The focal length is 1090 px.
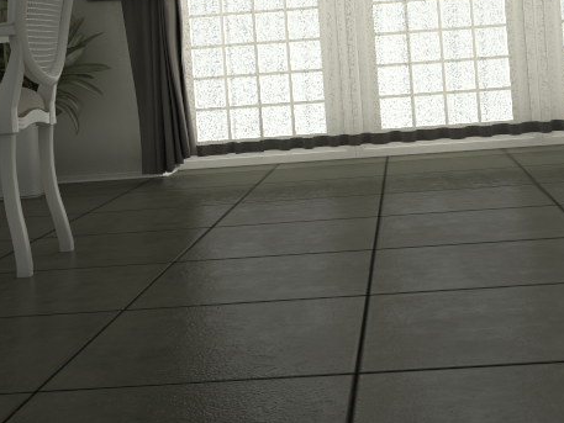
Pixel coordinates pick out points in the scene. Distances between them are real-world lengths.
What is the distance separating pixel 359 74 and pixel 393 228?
2.14 m

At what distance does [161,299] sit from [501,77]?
3.16 meters

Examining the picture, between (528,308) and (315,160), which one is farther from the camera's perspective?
(315,160)

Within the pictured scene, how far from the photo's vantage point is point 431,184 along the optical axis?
14.9 feet

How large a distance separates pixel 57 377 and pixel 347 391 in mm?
590

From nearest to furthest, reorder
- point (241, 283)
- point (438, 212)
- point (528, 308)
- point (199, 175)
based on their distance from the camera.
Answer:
point (528, 308) < point (241, 283) < point (438, 212) < point (199, 175)

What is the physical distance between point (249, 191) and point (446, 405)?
3038 mm

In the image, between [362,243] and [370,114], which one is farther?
[370,114]

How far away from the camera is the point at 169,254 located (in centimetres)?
340

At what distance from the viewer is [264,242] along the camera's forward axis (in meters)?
3.48

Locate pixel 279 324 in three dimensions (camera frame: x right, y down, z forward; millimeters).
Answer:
(-4, 241, 2422)

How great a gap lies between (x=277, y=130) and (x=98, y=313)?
3009 mm

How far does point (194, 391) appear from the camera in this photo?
6.58 ft

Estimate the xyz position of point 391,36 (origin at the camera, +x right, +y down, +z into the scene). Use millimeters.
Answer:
(560, -889, 5503)

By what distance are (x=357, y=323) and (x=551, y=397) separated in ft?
2.10

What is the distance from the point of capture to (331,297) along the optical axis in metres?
2.64

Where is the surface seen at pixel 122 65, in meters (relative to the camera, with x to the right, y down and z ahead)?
(-0.83, -0.76, 5.69)

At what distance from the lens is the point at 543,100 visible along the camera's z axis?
17.6 feet

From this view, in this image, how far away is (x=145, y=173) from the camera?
5.55 meters

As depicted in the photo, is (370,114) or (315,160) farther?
(315,160)

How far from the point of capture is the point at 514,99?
5384mm

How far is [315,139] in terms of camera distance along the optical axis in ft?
18.4

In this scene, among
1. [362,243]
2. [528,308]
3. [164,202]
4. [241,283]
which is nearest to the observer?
[528,308]
